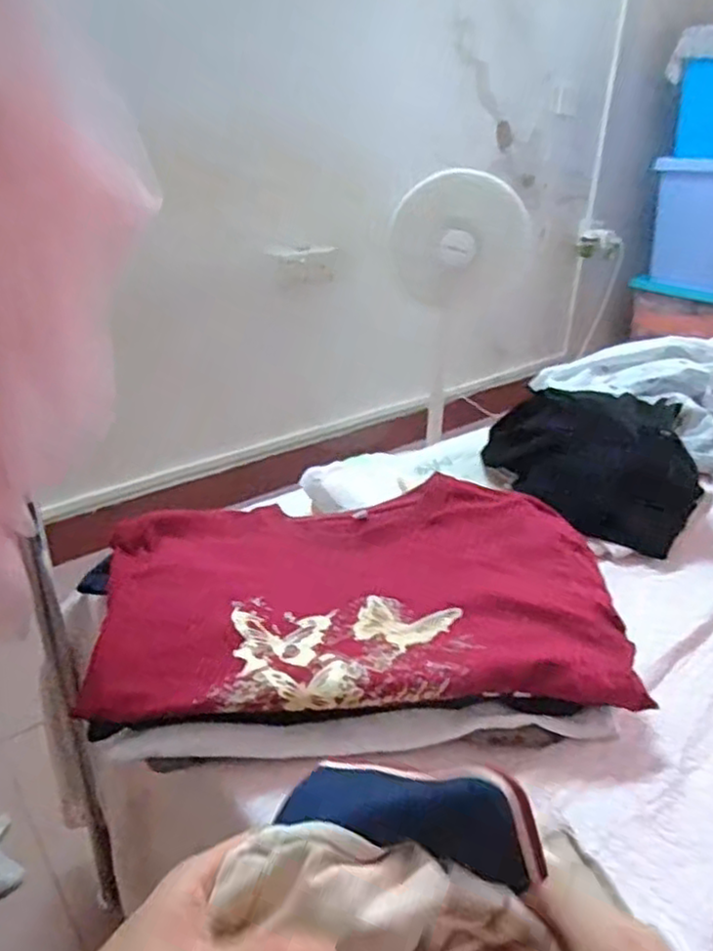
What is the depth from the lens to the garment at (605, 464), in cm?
81.7
